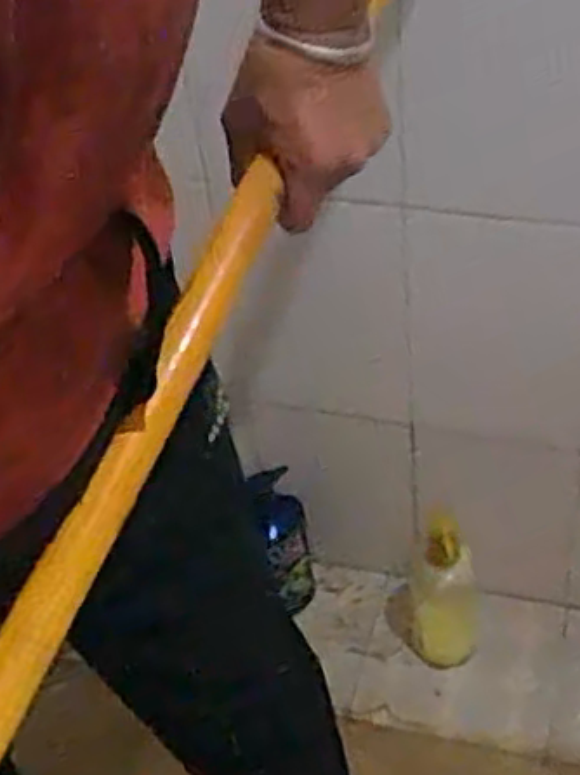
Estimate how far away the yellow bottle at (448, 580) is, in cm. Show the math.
Endpoints: (444, 511), (442, 668)
Physical span ≈ 19.7 cm
Span in the image = sqrt((444 - 442)^2 + (668 - 511)^2) = 157 px
Focal length ≈ 1000 px
Depth = focal length * physical span / span in the image = 1000 * 19.7 / 157 = 125.5 cm
